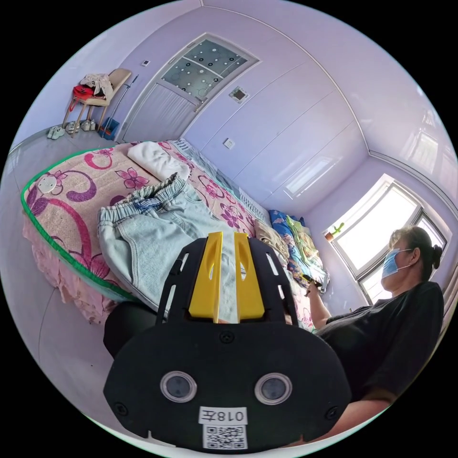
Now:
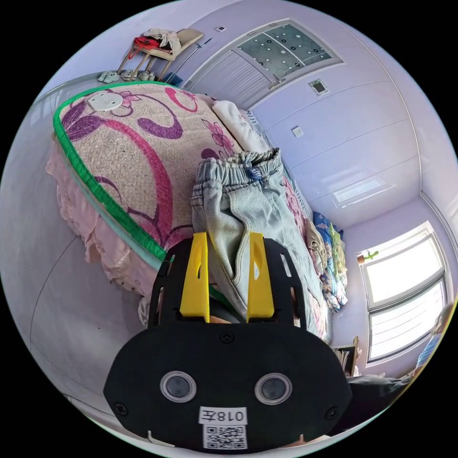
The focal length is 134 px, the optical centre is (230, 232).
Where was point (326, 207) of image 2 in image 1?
[280, 202]
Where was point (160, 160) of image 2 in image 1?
[81, 217]
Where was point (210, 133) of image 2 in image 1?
[122, 181]
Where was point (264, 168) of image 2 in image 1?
[162, 195]
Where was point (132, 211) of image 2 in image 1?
[70, 251]
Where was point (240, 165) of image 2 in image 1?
[130, 203]
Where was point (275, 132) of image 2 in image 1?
[209, 150]
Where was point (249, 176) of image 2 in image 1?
[139, 208]
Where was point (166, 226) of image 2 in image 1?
[88, 256]
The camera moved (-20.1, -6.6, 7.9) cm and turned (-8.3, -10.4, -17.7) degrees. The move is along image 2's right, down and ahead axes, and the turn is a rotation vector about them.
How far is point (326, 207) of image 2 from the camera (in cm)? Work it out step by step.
Match in image 1: (280, 202)
Lens distortion: too large to triangulate
Depth by eye ≈ 188.3 cm
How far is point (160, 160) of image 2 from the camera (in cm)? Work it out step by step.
Match in image 1: (81, 217)
Lens distortion: too large to triangulate
Depth by eye ≈ 18.7 cm
